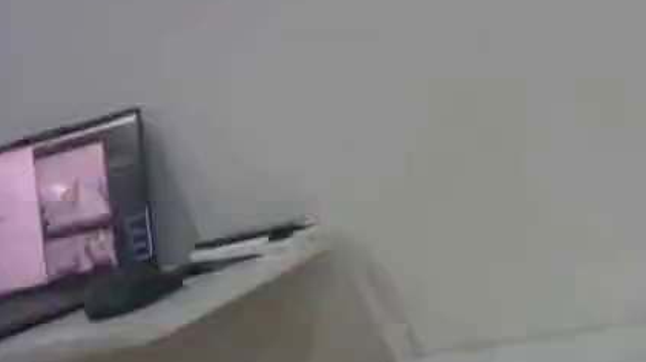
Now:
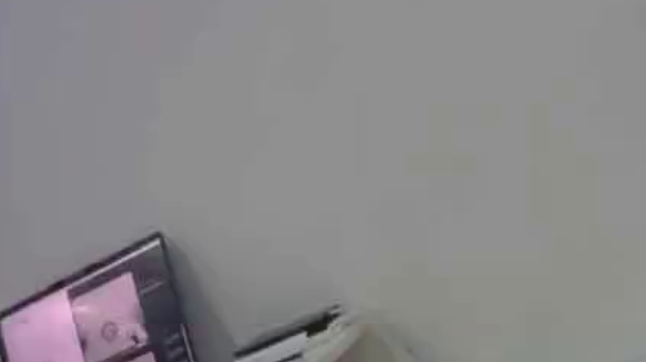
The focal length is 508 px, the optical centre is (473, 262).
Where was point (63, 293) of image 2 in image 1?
[28, 151]
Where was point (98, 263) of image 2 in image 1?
[70, 127]
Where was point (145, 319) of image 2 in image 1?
[109, 193]
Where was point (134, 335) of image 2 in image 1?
[96, 206]
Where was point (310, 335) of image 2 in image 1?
[272, 240]
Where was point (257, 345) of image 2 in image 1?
[217, 242]
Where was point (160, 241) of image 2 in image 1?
[136, 117]
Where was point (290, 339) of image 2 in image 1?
[252, 241]
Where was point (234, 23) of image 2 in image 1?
out of view
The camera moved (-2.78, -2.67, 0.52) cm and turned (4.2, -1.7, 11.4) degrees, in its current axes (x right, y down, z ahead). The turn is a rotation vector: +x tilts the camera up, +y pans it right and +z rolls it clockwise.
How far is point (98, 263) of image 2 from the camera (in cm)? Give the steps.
In image 1: (70, 127)
Lens distortion: small
Without the rotation = (70, 127) rotated by (-4.2, 1.7, -11.4) degrees = (84, 246)
Disparity in y = 246 − 263 = -17 px
Pixels from centre = 246 − 262 = -16 px
Depth = (focal length × move down − pixels from centre × move ahead) ÷ disparity = (508 × (-2.67) − (-16) × 0.52) ÷ (-17) = (-1356.36 − (-8.32)) ÷ (-17) = -1348.04 ÷ (-17) = 79.3 cm
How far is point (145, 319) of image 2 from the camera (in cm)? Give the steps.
In image 1: (109, 193)
Lens distortion: small
Without the rotation = (109, 193) rotated by (-4.2, 1.7, -11.4) degrees = (129, 301)
Disparity in y = 301 − 319 = -18 px
Pixels from centre = 301 − 262 = 39 px
Depth = (focal length × move down − pixels from centre × move ahead) ÷ disparity = (508 × (-2.67) − 39 × 0.52) ÷ (-18) = (-1356.36 − 20.28) ÷ (-18) = -1376.64 ÷ (-18) = 76.5 cm
